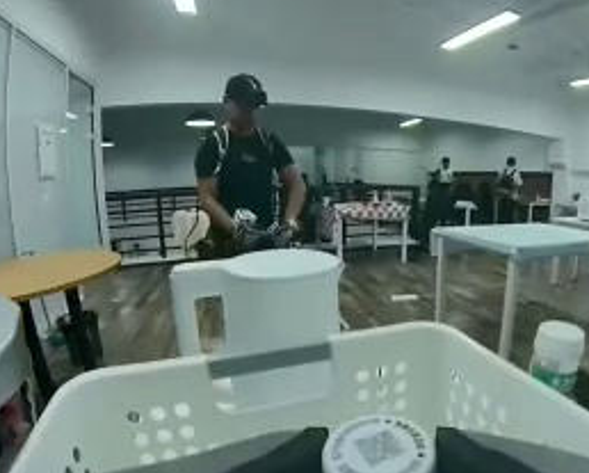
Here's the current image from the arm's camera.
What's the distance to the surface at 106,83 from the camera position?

4.45 m

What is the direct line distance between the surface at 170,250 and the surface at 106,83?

2.49 m

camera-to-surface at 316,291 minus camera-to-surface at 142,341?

-2.20 m

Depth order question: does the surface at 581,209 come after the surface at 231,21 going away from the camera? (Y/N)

N

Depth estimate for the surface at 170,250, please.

5.28 m

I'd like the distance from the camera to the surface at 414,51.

4.88 m

